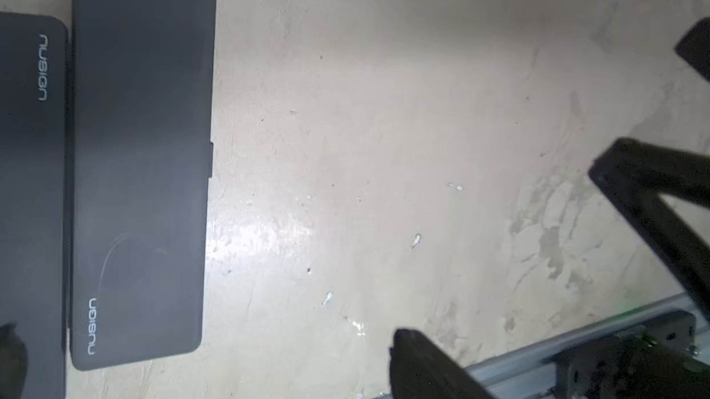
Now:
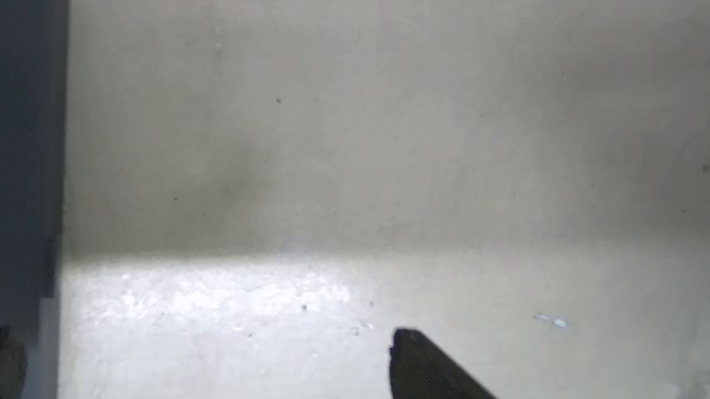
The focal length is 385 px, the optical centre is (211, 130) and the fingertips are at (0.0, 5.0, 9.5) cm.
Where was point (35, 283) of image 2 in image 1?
[205, 165]
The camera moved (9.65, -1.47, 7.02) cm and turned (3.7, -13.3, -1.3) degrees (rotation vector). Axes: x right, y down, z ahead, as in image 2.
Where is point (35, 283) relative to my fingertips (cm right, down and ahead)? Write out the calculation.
Same point in image 1: (205, 165)
Lens distortion: small
Corrected for the turn = (205, 165) rotated by (-3.7, 13.3, 1.3) degrees = (295, 192)
Shift in x = 295 − 35 = 260 px
Pixels from centre = 295 − 211 = 84 px
Depth = (focal length × move right − pixels from centre × move ahead) / shift = (385 × 9.65 − 84 × 7.02) / 260 = (3715.25 − 589.68) / 260 = 3125.57 / 260 = 12.0 cm
Right of the camera ≈ -5.5 cm
Down from the camera ≈ 4.5 cm
From the fingertips = (right, down, depth) − fingertips = (-5.5, 4.5, 12.0) − (0.0, 5.0, 9.5) = (-5.5, -0.5, 2.5) cm
Would closing now pinch that exact spot? no
